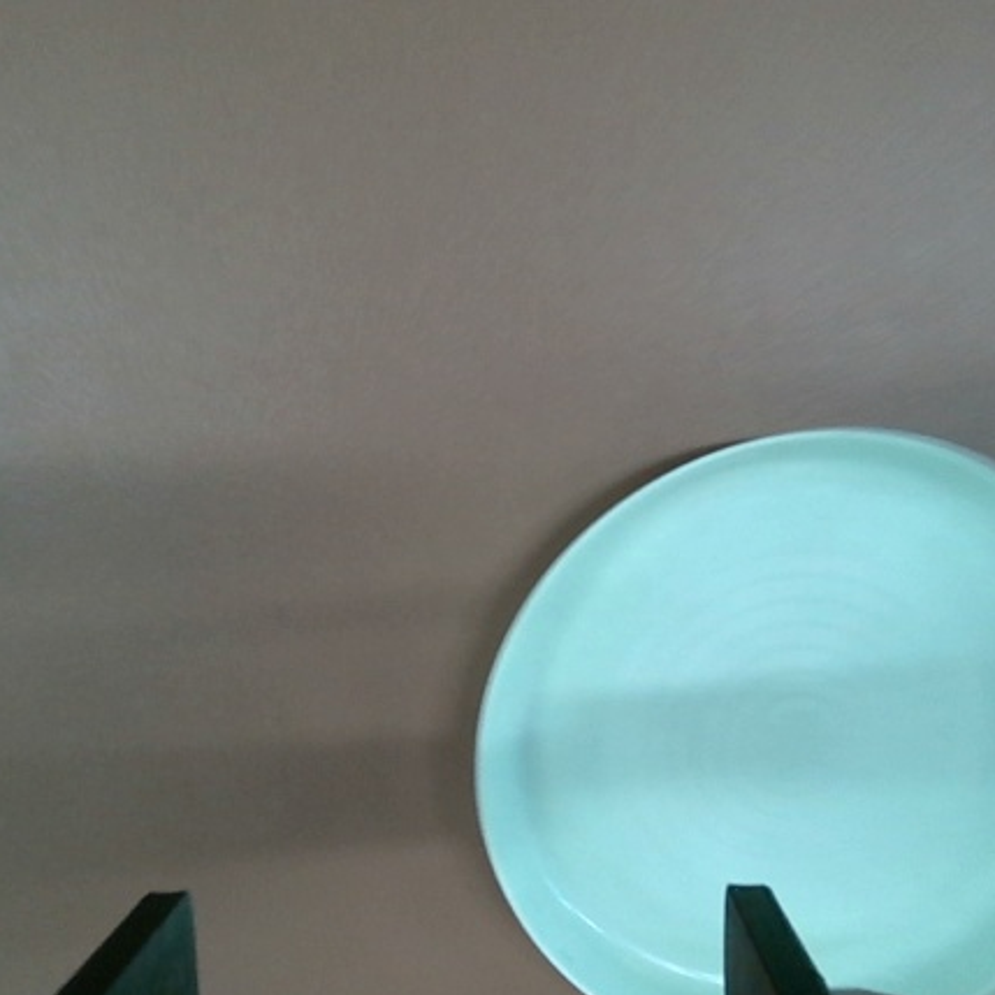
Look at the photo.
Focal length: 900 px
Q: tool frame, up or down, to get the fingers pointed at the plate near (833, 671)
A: up
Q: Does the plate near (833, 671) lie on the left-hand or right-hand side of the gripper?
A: right
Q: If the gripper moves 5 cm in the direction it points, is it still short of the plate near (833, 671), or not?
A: yes
